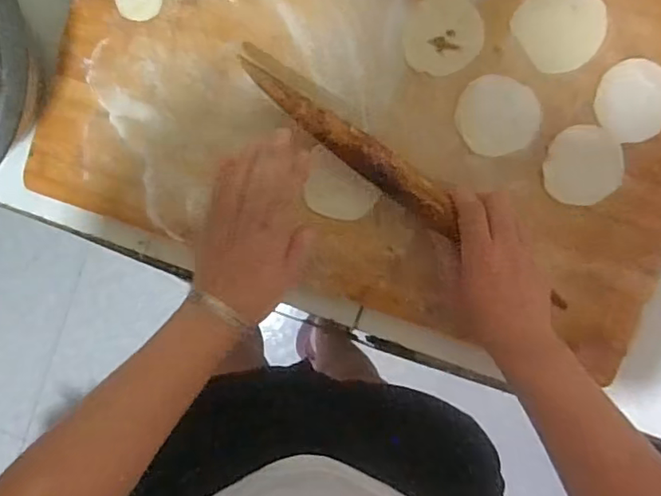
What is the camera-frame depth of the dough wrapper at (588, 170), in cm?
48.1
